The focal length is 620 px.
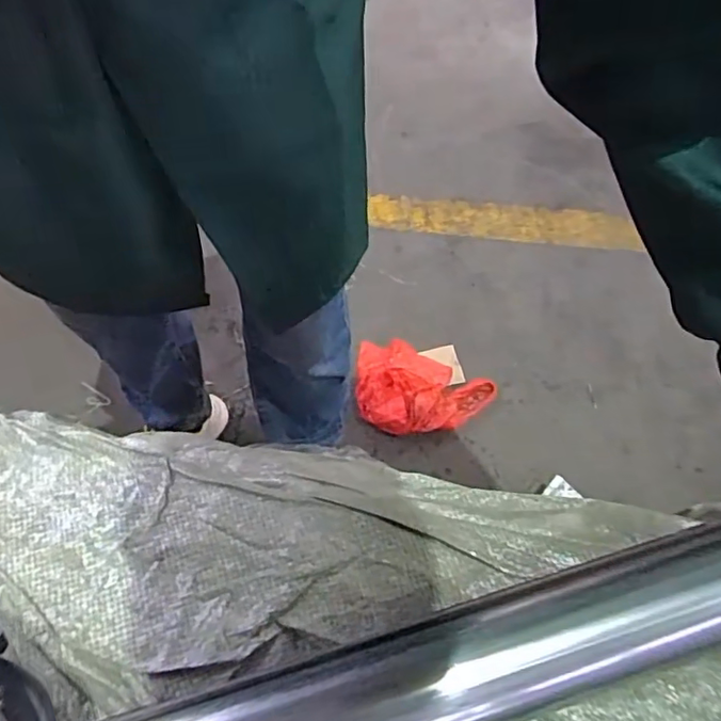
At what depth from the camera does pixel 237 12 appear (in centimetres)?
40.3

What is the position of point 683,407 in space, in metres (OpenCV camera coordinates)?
(0.570, 0.084, 1.094)

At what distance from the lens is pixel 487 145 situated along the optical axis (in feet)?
4.962

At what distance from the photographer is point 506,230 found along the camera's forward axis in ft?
4.367

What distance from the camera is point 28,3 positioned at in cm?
36.3

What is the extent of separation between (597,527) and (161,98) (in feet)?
1.353

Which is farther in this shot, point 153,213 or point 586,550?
point 153,213

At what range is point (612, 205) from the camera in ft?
4.253

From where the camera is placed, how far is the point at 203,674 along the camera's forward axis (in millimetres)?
358

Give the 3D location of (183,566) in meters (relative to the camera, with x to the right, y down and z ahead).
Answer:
(-0.111, 0.129, 0.389)

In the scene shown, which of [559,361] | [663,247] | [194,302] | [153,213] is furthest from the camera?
[559,361]

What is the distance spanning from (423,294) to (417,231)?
147 millimetres

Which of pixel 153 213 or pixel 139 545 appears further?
pixel 153 213

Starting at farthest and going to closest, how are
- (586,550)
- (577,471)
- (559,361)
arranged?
(559,361)
(577,471)
(586,550)

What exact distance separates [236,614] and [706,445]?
948mm

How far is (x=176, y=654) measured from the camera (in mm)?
364

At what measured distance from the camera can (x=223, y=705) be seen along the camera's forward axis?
11.99 inches

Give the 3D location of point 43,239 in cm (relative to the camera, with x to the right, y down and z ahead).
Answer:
(-26.4, -10.1, 51.6)

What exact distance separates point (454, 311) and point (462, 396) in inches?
8.85

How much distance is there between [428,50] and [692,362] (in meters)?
1.065

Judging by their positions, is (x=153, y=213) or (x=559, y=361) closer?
(x=153, y=213)

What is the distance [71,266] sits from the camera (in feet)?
1.770

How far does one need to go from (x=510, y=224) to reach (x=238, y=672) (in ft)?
3.813
